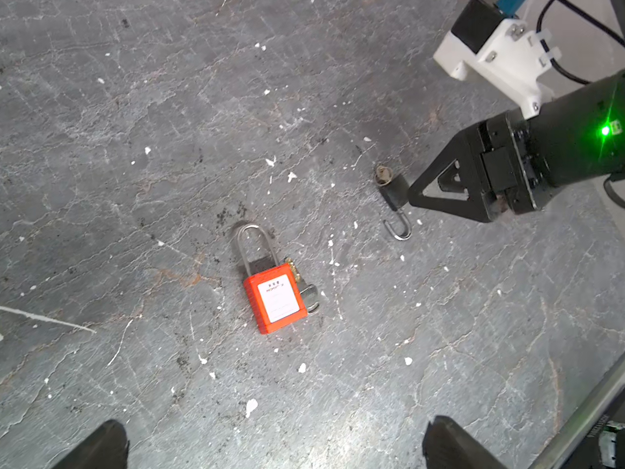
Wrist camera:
For reaching the loose key seen at 310,293, does the black padlock seen at 392,187 go up or down in the picture? -> down
Should the loose key seen at 310,293 go left or right, in this view, to end up in line with the gripper? -> left
Is the black padlock seen at 392,187 positioned to the left of the end effector? Yes or no? -> No
